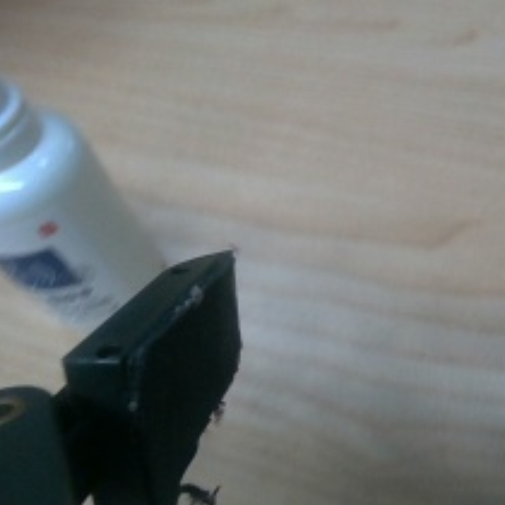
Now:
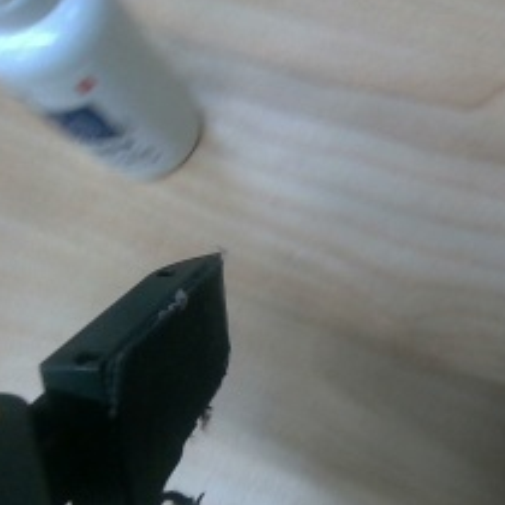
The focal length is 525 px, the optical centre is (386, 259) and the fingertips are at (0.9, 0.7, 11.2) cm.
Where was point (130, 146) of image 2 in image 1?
[88, 294]
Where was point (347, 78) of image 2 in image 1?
[312, 225]
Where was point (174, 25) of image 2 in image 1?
[143, 187]
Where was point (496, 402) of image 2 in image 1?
out of view
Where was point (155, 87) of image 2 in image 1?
[119, 235]
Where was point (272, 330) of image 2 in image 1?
[235, 490]
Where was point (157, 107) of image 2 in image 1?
[119, 255]
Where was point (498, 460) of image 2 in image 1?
out of view
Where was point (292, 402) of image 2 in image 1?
out of view
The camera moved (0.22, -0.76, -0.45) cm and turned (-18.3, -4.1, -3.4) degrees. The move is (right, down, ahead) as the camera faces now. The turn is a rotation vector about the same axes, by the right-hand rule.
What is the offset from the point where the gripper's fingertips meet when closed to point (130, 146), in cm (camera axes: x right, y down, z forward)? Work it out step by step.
In image 1: (88, 294)
Lens distortion: small
Without the rotation = (88, 294) rotated by (18.3, 4.1, 3.4) degrees = (130, 108)
Parallax in y = 108 − 146 = -38 px
Pixels from centre = 108 − 259 = -151 px
Depth = (focal length × move down − pixels from centre × move ahead) / parallax = (525 × (-0.76) − (-151) × (-0.45)) / (-38) = (-399 − 67.95) / (-38) = -466.95 / (-38) = 12.3 cm
Right of the camera = (x − centre x) × depth / focal length = (130 − 386) × 12.3 / 525 = -6.0 cm
Down from the camera = (y − centre y) × depth / focal length = (146 − 259) × 12.3 / 525 = -2.6 cm
Offset = (right, down, depth) − fingertips = (-6.0, -2.6, 12.3) − (0.9, 0.7, 11.2) = (-6.9, -3.3, 1.1) cm
Is that point where the fingertips would close? no
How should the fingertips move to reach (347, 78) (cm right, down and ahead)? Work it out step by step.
In image 1: (312, 225)
Lens distortion: small
Without the rotation = (312, 225) rotated by (18.3, 4.1, 3.4) degrees = (354, 44)
Parallax in y = 44 − 78 = -34 px
Pixels from centre = 44 − 259 = -215 px
Depth = (focal length × move down − pixels from centre × move ahead) / parallax = (525 × (-0.76) − (-215) × (-0.45)) / (-34) = (-399 − 96.75) / (-34) = -495.75 / (-34) = 14.6 cm
Right of the camera = (x − centre x) × depth / focal length = (347 − 386) × 14.6 / 525 = -1.1 cm
Down from the camera = (y − centre y) × depth / focal length = (78 − 259) × 14.6 / 525 = -5.0 cm
Offset = (right, down, depth) − fingertips = (-1.1, -5.0, 14.6) − (0.9, 0.7, 11.2) = (-2.0, -5.7, 3.4) cm
Is that point where the fingertips would close? no
